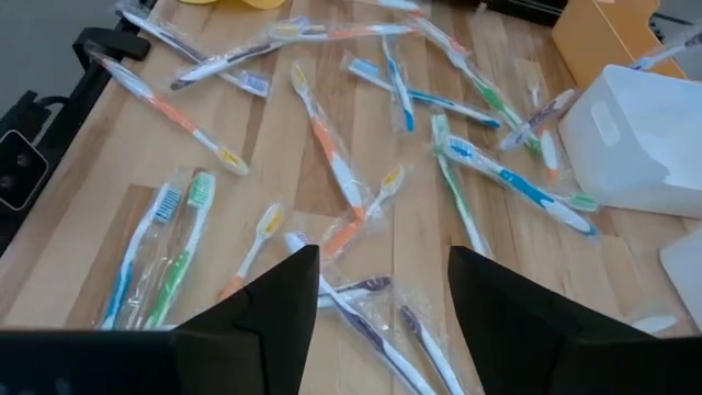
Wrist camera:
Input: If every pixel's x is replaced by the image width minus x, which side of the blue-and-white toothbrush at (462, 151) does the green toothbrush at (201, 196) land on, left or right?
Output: right
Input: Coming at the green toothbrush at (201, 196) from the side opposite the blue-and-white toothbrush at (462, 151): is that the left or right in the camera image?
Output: left
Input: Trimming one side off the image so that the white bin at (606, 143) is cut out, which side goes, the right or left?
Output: right
